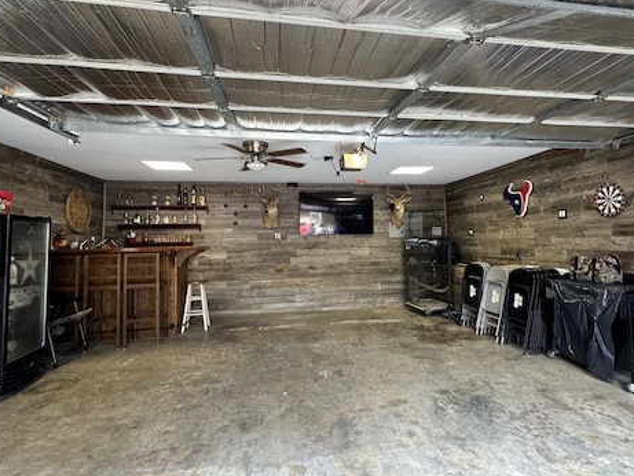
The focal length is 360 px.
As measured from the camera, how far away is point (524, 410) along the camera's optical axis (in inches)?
116

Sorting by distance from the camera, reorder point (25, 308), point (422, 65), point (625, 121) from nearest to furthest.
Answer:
point (422, 65)
point (625, 121)
point (25, 308)

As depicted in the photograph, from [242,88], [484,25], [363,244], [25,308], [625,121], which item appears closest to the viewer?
[484,25]

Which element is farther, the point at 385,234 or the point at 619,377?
the point at 385,234

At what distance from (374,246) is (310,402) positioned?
14.7 ft

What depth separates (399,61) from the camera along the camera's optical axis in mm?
2112

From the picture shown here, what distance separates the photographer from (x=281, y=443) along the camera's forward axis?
262cm

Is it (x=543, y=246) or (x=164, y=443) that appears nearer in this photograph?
(x=164, y=443)

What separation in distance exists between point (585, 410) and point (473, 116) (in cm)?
259

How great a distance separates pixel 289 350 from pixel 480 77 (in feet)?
12.3

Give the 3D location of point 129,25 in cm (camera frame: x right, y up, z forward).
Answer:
(-94, 108, 179)

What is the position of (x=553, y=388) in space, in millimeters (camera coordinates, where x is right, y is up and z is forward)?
(2209, -1388, 3325)

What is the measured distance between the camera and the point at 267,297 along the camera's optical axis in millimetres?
7074

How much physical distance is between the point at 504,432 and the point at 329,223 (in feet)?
16.1

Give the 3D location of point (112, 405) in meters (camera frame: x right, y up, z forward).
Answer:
(-1.76, -1.43, 3.31)

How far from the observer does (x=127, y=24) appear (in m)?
1.78

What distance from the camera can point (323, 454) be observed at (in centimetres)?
247

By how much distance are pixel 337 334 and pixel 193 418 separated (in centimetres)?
267

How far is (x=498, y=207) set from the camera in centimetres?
571

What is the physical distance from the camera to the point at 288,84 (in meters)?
2.49

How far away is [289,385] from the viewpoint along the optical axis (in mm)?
3592

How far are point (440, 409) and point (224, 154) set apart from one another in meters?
3.73

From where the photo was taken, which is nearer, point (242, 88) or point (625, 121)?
point (242, 88)
